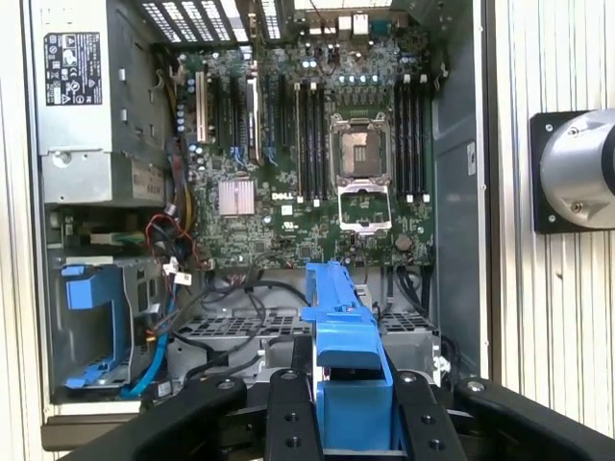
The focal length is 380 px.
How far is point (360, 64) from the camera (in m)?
0.492
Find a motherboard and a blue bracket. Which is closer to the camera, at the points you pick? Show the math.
Motherboard: at (306, 134), depth ≈ 49.3 cm
Blue bracket: at (356, 407), depth ≈ 10.9 cm
Compare the depths: 10.9 < 49.3
Closer: blue bracket
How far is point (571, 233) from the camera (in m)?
0.535
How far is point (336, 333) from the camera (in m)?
0.123
